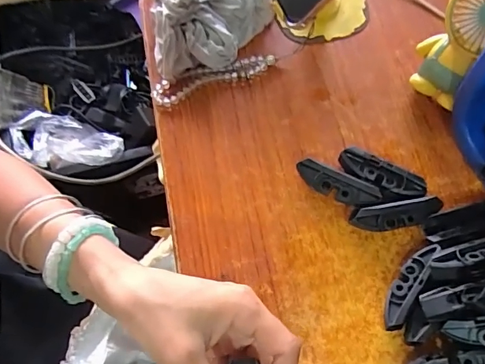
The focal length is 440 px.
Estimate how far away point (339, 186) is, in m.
0.343
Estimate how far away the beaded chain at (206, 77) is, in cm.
39.9
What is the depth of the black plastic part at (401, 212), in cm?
34.5
